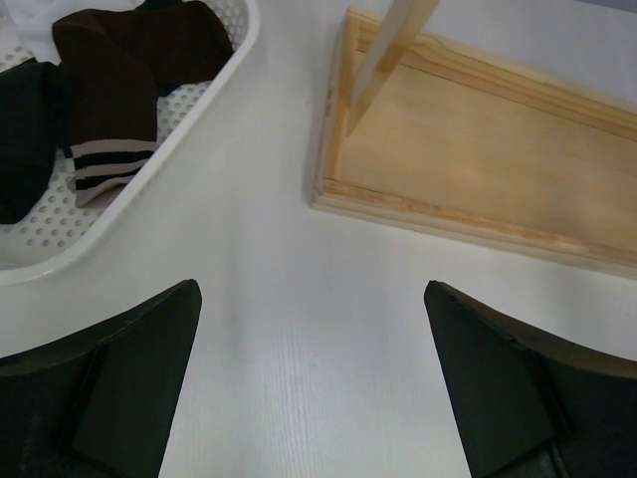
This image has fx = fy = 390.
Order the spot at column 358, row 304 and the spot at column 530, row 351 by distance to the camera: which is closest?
spot at column 530, row 351

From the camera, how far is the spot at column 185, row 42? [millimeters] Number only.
400

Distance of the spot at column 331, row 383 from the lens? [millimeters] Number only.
385

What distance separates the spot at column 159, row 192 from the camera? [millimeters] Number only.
385

